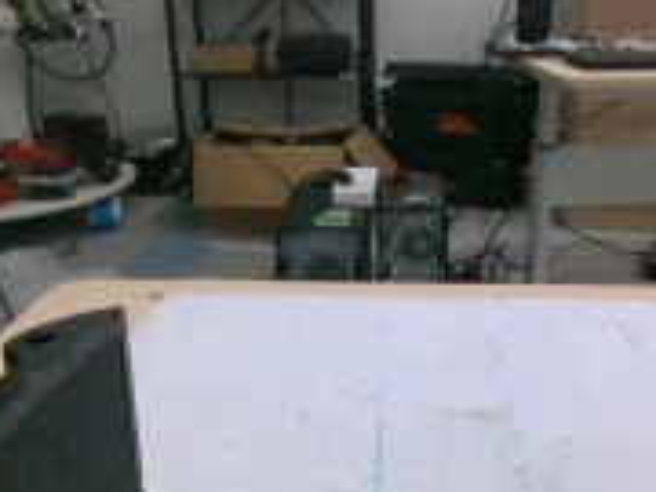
**Question:** From where this photo was taken, how far away is the surface at (431, 169)? Tell me briefly.
**Answer:** About 2.83 metres.

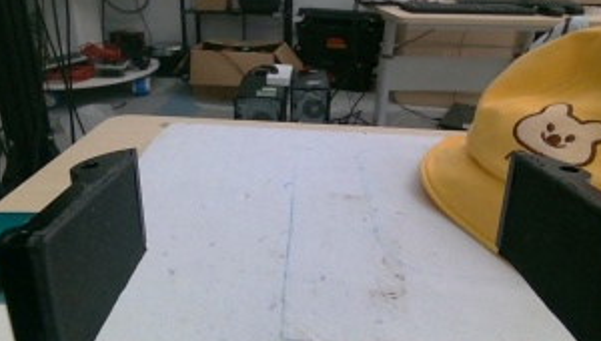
**Question:** From where this photo was taken, how far away is the surface at (147, 125)? Tell me briefly.
**Answer:** About 0.47 metres.

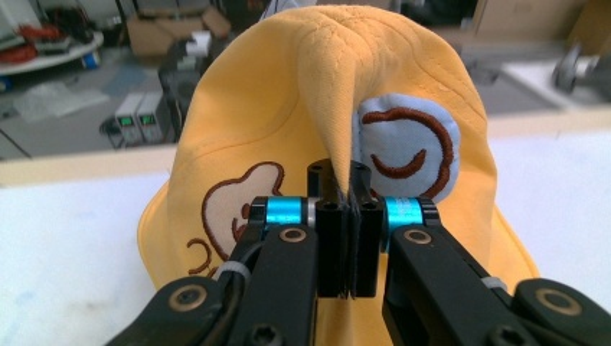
**Question:** From where this photo was taken, how far away is the surface at (435, 127)? Tell me briefly.
**Answer:** About 0.12 metres.

